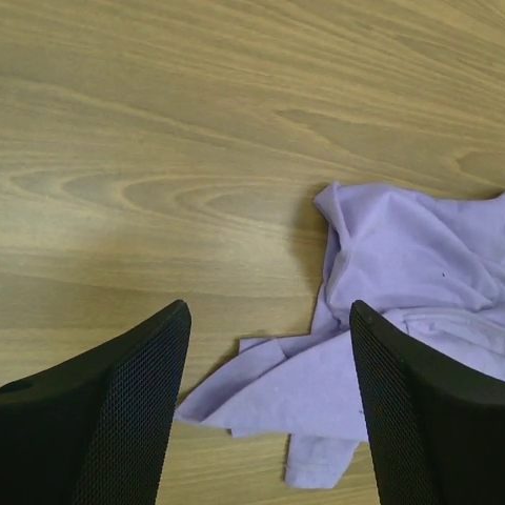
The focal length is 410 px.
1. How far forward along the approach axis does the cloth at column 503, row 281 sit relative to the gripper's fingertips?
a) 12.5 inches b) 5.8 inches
b
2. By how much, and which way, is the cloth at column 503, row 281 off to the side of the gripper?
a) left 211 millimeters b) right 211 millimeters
b
